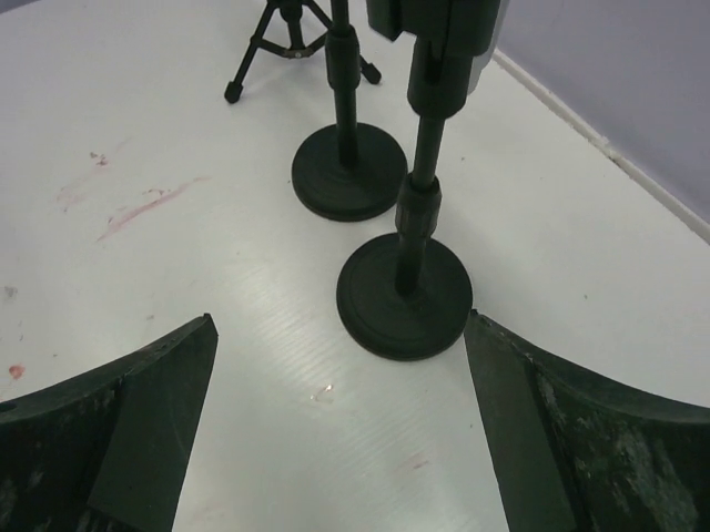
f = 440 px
Question: I need to know if point (x=458, y=283) is closer than 10 inches to the camera.
Answer: No

Question: Assess if point (x=340, y=287) is at a larger distance from the camera than point (x=559, y=116).
Answer: No

Question: In this picture, how far from the camera is point (x=604, y=202)? Give it in inches.
Answer: 15.7

Question: I'd like the distance from the camera to point (x=412, y=188). Give it in inches.
Answer: 9.0

Question: In the actual world, point (x=412, y=188) is how far from point (x=559, y=116)? Give it in inches.
Answer: 12.3

Question: How far away does point (x=59, y=446) sit from the point where this was shot? Give it in inches.
Answer: 2.8

Question: Find out if point (x=146, y=220) is farther than 7 inches from the camera
Answer: Yes

